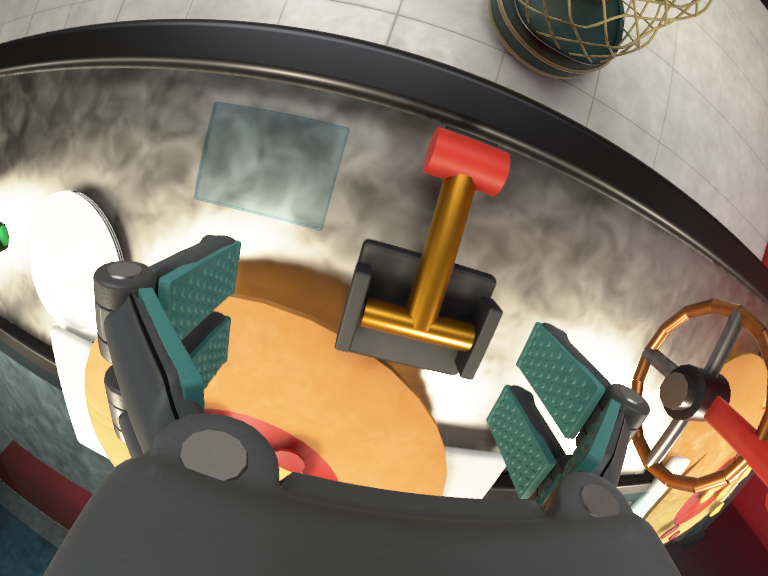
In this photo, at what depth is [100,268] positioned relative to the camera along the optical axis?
0.06 m

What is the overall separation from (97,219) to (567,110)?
1.58 metres

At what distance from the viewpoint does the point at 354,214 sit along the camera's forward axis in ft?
1.37

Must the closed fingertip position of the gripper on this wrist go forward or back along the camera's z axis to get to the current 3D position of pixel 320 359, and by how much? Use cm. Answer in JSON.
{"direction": "forward", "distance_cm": 27.0}

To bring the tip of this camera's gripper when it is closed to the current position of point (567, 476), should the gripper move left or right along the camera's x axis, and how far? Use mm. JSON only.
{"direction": "right", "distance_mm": 32}

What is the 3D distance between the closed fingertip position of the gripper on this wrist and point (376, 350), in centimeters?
23.3

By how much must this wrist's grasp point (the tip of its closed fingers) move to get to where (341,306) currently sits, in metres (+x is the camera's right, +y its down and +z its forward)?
(-0.054, 0.004, 0.330)

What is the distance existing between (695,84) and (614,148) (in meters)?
1.81

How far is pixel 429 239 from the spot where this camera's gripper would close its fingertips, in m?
0.20

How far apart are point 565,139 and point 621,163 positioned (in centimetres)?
9.3

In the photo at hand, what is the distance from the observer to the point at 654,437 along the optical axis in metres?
0.59

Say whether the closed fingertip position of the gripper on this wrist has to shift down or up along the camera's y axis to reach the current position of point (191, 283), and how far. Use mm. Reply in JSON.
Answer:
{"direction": "up", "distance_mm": 22}

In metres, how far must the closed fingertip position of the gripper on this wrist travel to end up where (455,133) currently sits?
0.23

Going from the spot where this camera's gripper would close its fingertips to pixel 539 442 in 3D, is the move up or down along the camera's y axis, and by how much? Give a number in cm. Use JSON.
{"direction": "down", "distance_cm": 3.2}

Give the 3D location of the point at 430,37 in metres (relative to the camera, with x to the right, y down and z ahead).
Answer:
(0.180, -0.971, 1.096)

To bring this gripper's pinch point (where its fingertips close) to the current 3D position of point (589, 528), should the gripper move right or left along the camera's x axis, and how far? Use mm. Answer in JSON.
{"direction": "right", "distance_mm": 30}

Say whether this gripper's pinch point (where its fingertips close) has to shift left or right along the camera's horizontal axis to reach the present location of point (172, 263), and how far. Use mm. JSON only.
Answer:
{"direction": "left", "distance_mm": 52}

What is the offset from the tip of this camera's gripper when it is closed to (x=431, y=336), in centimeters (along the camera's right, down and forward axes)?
(4.6, 2.4, 18.8)

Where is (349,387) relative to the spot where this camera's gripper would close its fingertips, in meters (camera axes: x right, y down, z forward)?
(-0.040, 0.100, 0.283)

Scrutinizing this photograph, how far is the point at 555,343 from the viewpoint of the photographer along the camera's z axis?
11.0 centimetres
